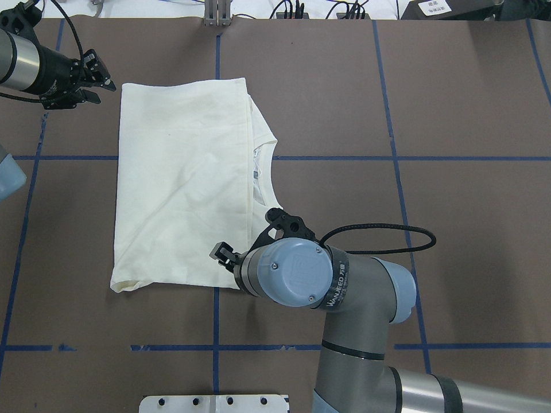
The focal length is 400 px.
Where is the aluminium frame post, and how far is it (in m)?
(216, 12), 0.991 m
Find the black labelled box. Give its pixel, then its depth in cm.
(418, 10), 111.8 cm
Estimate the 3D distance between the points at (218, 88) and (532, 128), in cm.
74.0
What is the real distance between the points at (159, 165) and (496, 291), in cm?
73.8
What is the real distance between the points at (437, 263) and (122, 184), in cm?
67.4
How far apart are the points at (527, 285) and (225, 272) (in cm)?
60.8
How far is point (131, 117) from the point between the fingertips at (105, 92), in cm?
15.3
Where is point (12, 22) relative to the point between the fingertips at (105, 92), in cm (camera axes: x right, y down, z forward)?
-9.2, -6.1, -15.7
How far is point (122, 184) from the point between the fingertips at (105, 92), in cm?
19.5
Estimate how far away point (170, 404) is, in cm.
71.0
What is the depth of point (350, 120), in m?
0.940
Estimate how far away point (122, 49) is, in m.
1.009
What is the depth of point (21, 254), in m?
0.820
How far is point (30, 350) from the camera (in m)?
0.756
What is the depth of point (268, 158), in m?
0.897
